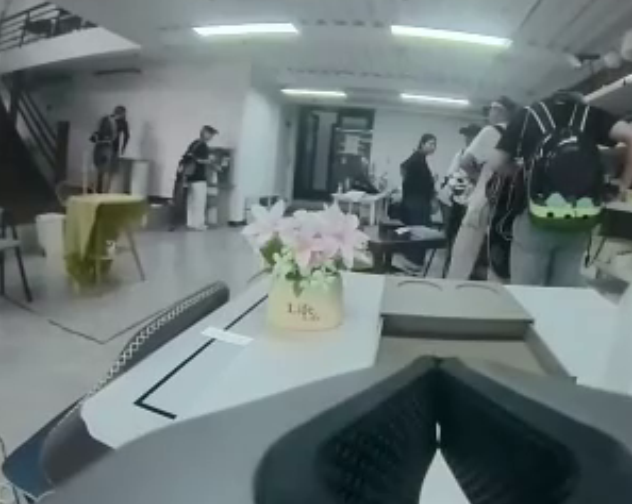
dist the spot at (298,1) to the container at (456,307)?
3.72 meters
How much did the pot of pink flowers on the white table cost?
The photo doesn't show a price, so I can't tell what it cost.
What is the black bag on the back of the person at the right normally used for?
A backpack is normally used for carrying personal belongings hands-free.
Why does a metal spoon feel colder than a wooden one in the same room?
Metal conducts heat away from your hand faster than wood does.
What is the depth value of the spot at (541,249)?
1.25 meters
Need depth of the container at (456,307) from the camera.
0.47 meters
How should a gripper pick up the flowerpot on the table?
Grip the pot gently, keeping it upright.
